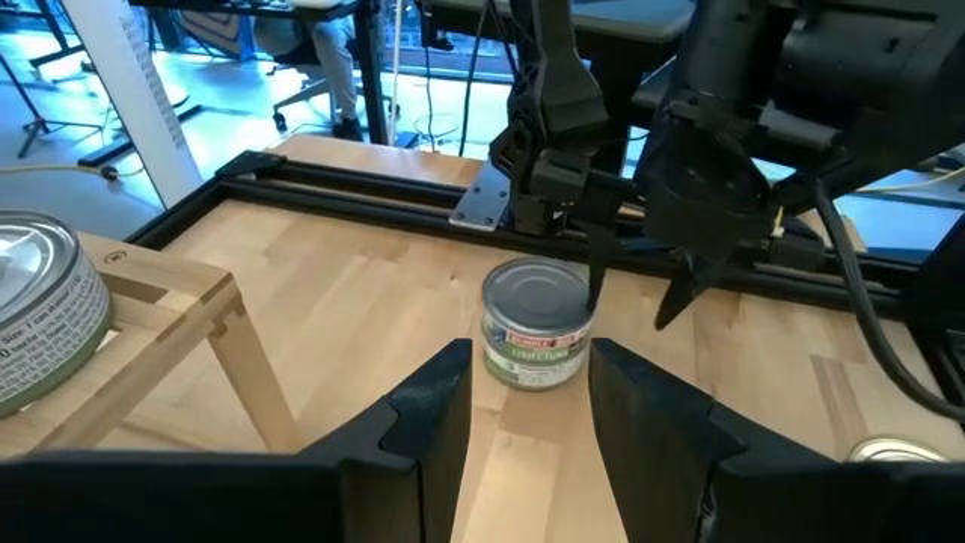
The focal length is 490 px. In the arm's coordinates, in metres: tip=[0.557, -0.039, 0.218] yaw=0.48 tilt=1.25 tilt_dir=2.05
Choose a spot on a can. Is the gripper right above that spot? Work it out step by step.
Can: pixel (55, 296)
Where the gripper would land: below the picture
Offset right in the picture ≈ -0.158 m
Offset up in the picture ≈ 0.051 m
Picture right, in the arm's axes = (cos(yaw), sin(yaw)) = (cos(0.48), sin(0.48)) = (0.887, 0.462)
Picture up, in the arm's axes = (-sin(yaw), cos(yaw)) = (-0.462, 0.887)
Move = offset right × picture right + offset up × picture up = -0.158 × (0.887, 0.462) + 0.051 × (-0.462, 0.887) = (-0.164, -0.028) m
Target = tip + move = (0.557, -0.039) + (-0.164, -0.028) = (0.393, -0.067) m
Length of the move = √((-0.164)² + (-0.028)²) = 0.166 m
Lined up (within 0.02 m)? 0.166 ≥ 0.02, so no
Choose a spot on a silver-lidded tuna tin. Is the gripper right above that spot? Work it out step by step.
Silver-lidded tuna tin: pixel (537, 317)
Where the gripper would land: below the picture
Offset right in the picture ≈ 0.026 m
Offset up in the picture ≈ 0.169 m
Picture right, in the arm's axes = (cos(yaw), sin(yaw)) = (cos(0.48), sin(0.48)) = (0.887, 0.462)
Picture up, in the arm's axes = (-sin(yaw), cos(yaw)) = (-0.462, 0.887)
Move = offset right × picture right + offset up × picture up = 0.026 × (0.887, 0.462) + 0.169 × (-0.462, 0.887) = (-0.055, 0.162) m
Target = tip + move = (0.557, -0.039) + (-0.055, 0.162) = (0.502, 0.123) m
Length of the move = √((-0.055)² + 0.162²) = 0.171 m
Lined up (within 0.02 m)? 0.171 ≥ 0.02, so no
